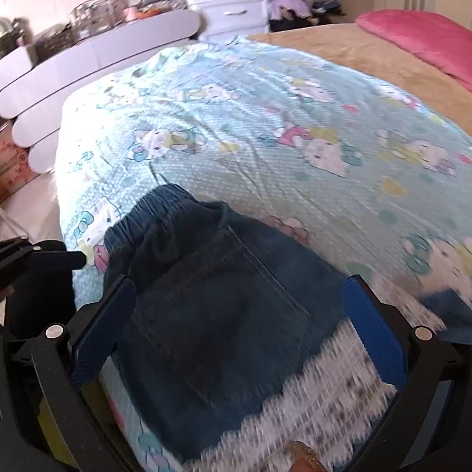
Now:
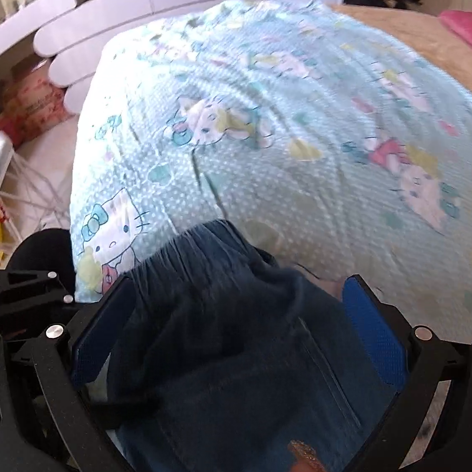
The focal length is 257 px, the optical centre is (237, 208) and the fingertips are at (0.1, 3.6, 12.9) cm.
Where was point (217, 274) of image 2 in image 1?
[171, 204]
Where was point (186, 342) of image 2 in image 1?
[155, 252]
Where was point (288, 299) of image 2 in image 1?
[219, 216]
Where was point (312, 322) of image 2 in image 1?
[238, 229]
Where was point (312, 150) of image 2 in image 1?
[234, 146]
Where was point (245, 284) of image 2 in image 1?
[188, 206]
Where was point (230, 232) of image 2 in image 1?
[177, 187]
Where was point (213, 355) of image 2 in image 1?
[174, 261]
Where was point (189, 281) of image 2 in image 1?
[154, 215]
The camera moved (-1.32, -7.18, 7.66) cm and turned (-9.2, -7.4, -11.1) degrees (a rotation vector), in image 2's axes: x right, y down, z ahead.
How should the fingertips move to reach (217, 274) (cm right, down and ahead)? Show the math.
Same point in image 1: (171, 204)
Lens distortion: small
With the camera's turn undone = (171, 204) rotated by (9.2, 7.4, 11.1) degrees = (210, 154)
Shift in y = 154 − 274 = -120 px
Pixels from centre = 154 − 208 = -54 px
Depth = (focal length × move down − pixels from centre × move ahead) ÷ shift = (257 × (-7.18) − (-54) × 7.66) ÷ (-120) = (-1845.26 − (-413.64)) ÷ (-120) = -1431.62 ÷ (-120) = 11.9 cm
Right of the camera = (x − centre x) × depth ÷ focal length = (217 − 237) × 11.9 ÷ 257 = -0.9 cm
Down from the camera = (y − centre y) × depth ÷ focal length = (274 − 208) × 11.9 ÷ 257 = 3.1 cm
From the fingertips = (right, down, depth) − fingertips = (-0.9, 3.1, 11.9) − (0.1, 3.6, 12.9) = (-1.0, -0.5, -1.0) cm
Between the fingers? yes
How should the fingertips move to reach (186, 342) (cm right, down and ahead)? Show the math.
Same point in image 1: (155, 252)
Lens distortion: too large to triangulate
Depth ≈ 11.1 cm
Right of the camera ≈ -2.5 cm
Down from the camera ≈ 6.5 cm
From the fingertips = (right, down, depth) − fingertips = (-2.5, 6.5, 11.1) − (0.1, 3.6, 12.9) = (-2.6, 2.9, -1.8) cm
Between the fingers? no
